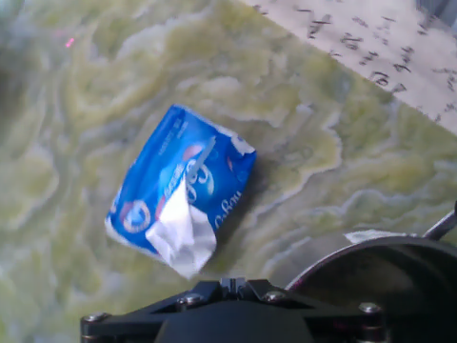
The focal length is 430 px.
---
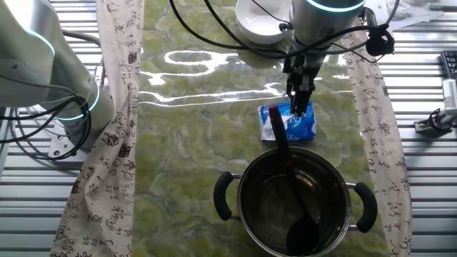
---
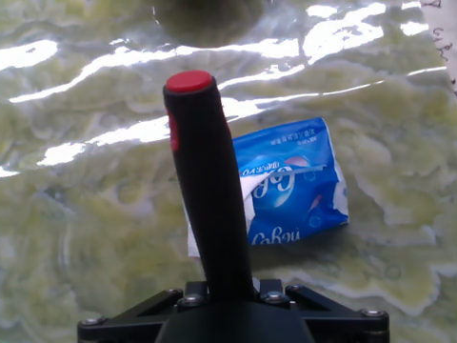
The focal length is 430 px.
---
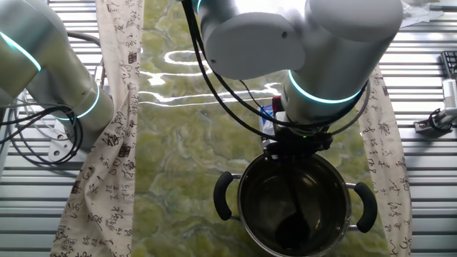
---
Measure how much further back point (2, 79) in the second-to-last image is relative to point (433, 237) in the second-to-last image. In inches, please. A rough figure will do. 6 in.
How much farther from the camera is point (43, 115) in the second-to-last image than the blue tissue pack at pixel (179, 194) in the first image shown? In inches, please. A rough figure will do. 4 in.
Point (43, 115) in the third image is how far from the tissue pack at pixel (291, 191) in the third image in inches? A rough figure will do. 12 in.
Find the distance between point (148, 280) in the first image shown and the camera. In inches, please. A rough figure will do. 18 in.
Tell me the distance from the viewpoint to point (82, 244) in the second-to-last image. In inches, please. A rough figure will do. 17 in.
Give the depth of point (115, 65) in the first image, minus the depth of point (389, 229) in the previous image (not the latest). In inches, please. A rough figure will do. 2 in.
